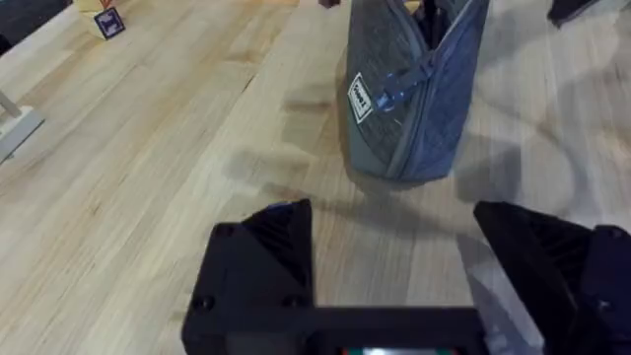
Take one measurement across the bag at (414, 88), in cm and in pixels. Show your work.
Physical size ≈ 8.8 cm
Endpoints: (348, 84), (470, 92)
Size in pixels = sqrt((470 - 348)^2 + (92 - 84)^2) = 122 px
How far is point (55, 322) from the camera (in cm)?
22.5
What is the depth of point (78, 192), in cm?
28.7
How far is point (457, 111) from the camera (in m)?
0.25
